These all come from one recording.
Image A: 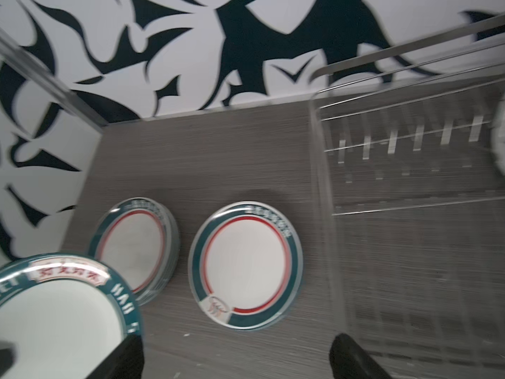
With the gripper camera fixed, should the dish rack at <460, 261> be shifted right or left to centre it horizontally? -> left
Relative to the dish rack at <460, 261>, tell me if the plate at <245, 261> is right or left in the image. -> left
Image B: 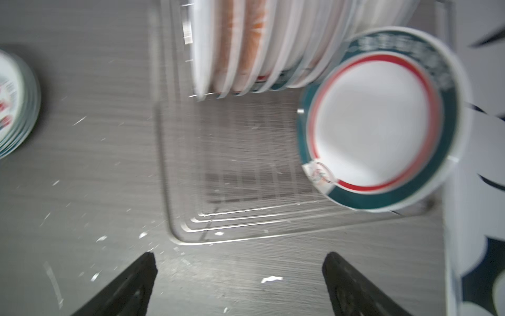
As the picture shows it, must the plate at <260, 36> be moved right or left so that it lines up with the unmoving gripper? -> left
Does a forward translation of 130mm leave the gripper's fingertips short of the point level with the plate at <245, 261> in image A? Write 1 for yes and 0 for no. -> 1
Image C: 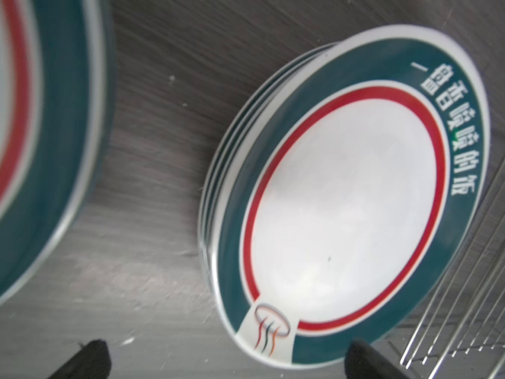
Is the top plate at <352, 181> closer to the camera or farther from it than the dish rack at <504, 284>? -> closer
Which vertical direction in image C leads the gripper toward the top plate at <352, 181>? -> up
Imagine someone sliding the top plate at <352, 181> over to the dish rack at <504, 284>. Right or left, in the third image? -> right
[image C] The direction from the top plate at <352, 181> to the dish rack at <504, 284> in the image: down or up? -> down
